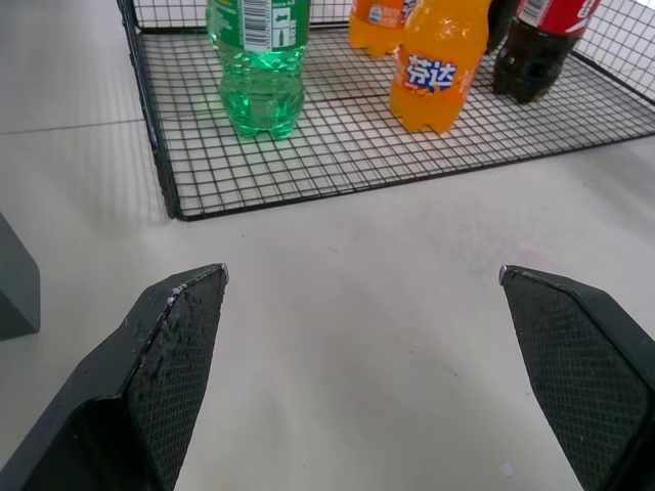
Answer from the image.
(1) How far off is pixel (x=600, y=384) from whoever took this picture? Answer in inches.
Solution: 2.6 inches or so.
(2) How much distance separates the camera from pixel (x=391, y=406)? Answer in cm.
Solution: Close to 17.4 centimeters.
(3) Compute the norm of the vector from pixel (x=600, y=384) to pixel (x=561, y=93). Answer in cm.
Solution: roughly 42.7 centimeters
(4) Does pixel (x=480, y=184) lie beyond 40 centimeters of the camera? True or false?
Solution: False.
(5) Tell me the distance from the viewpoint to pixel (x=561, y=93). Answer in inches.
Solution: 15.9 inches or so.
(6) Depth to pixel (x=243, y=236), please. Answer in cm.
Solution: Roughly 23.0 centimeters.
